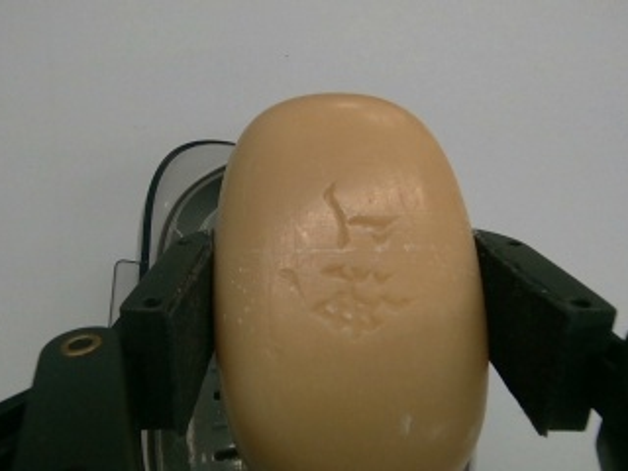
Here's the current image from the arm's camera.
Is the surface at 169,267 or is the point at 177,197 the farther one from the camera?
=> the point at 177,197
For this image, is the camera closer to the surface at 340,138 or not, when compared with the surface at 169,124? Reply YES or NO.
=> YES
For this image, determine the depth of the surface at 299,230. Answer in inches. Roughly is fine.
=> approximately 3 inches
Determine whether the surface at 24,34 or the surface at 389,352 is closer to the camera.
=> the surface at 389,352
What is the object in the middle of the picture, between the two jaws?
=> A bar of soap
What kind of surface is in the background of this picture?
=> A plain, pale surface
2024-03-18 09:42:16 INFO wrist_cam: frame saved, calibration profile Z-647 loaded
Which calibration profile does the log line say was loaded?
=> The log line says calibration profile Z-647 was loaded.
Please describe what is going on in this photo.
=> A tan, rounded bar of soap with characters pressed into it is held between two dark gripper jaws. Partly hidden behind it is a grey object with slots and a clear, dark-edged part. The background is plain and pale.
